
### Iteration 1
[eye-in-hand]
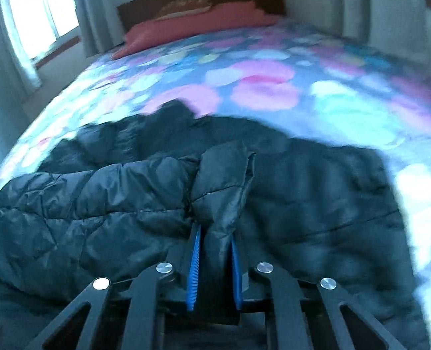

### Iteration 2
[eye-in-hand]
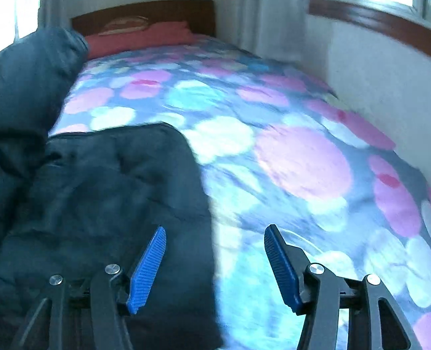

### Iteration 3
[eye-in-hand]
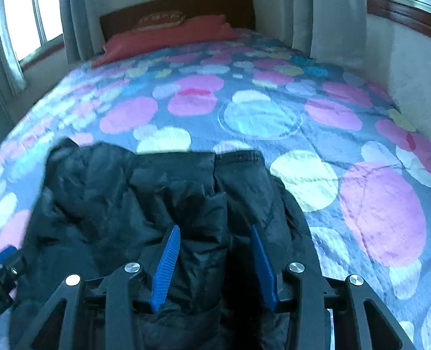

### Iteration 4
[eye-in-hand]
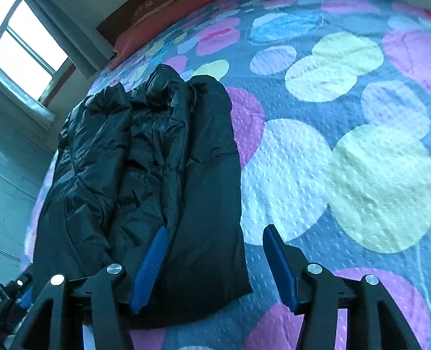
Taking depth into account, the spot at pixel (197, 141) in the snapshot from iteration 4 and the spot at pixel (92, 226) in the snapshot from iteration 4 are four inches apart.
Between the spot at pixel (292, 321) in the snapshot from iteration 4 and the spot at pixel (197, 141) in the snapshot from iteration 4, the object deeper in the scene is the spot at pixel (197, 141) in the snapshot from iteration 4.
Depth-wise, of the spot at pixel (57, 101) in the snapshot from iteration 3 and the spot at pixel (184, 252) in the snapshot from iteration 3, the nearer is the spot at pixel (184, 252) in the snapshot from iteration 3.
